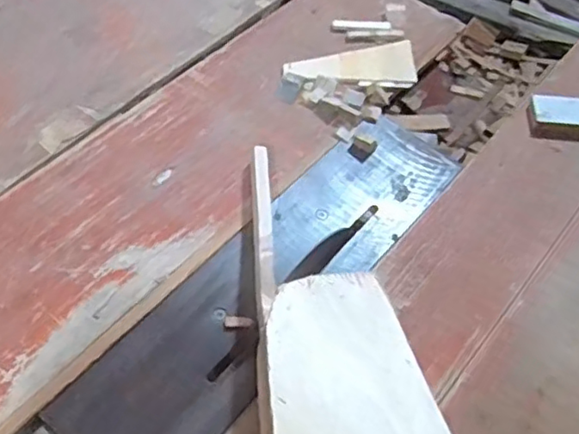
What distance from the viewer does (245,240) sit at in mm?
747

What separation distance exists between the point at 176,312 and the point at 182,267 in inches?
2.30

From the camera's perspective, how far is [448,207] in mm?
803

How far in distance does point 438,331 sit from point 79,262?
1.382ft

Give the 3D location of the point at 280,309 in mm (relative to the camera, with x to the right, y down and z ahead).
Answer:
(-9, 96, 630)

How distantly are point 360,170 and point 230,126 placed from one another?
19.5 cm

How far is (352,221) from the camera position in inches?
30.86

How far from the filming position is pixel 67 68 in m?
0.914

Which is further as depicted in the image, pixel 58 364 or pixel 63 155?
pixel 63 155

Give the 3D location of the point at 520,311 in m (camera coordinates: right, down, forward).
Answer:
(0.267, 0.109, 0.715)

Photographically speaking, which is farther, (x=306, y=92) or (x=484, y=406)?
(x=306, y=92)

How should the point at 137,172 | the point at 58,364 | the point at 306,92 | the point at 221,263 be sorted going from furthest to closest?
the point at 306,92 > the point at 137,172 > the point at 221,263 > the point at 58,364

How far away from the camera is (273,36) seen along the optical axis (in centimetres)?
101.8

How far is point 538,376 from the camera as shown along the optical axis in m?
0.668

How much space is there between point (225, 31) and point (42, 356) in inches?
24.29

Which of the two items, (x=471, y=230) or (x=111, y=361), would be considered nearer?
(x=111, y=361)

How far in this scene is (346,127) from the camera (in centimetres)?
87.4

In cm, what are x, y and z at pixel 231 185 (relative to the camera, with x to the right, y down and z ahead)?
(-7.5, -4.1, 80.0)

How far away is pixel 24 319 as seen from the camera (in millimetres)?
657

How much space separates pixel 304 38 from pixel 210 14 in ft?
0.550

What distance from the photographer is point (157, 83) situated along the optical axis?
923mm

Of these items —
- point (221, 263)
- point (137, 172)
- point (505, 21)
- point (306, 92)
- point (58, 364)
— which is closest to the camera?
point (58, 364)

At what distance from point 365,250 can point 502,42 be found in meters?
1.864
